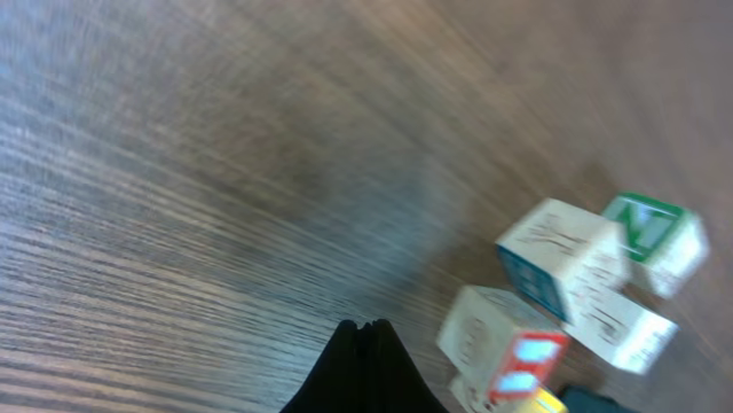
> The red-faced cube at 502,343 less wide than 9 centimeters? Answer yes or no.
Yes.
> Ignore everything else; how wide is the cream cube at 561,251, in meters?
Around 0.043 meters.
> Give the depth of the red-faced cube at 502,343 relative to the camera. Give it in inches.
Around 5.0 inches.
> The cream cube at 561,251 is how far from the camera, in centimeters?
Around 12.9 centimeters.
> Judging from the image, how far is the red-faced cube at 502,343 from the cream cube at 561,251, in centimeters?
Around 3.8 centimeters.
